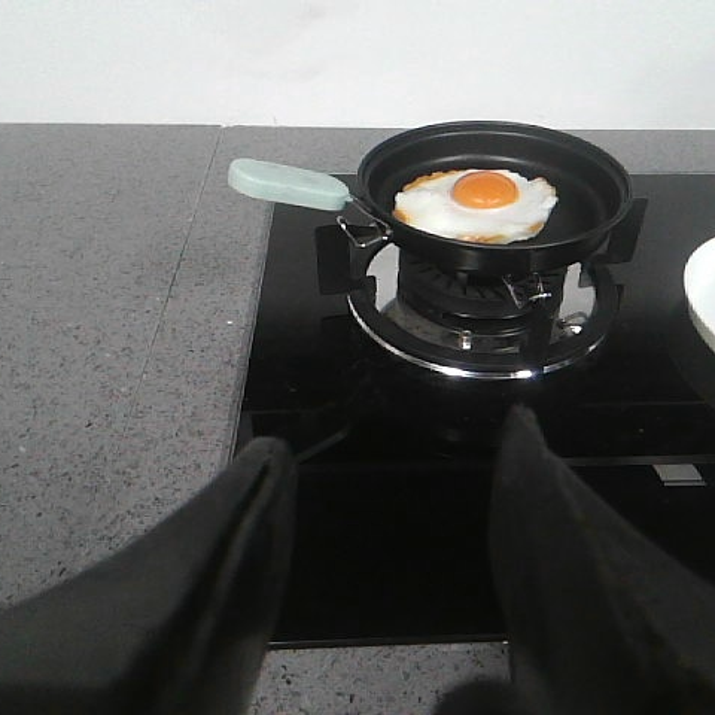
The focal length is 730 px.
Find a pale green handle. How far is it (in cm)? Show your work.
Pixel: (259, 179)
Opposite edges: (228, 174), (348, 195)
Size in pixels = sqrt((348 - 228)^2 + (195 - 174)^2) = 122 px
Actual size ≈ 6.4 cm
Depth = focal length * actual size / size in pixels = 730 * 6.4 / 122 = 38.3 cm
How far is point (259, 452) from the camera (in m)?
0.109
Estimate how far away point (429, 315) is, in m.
0.450
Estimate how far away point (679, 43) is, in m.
0.672
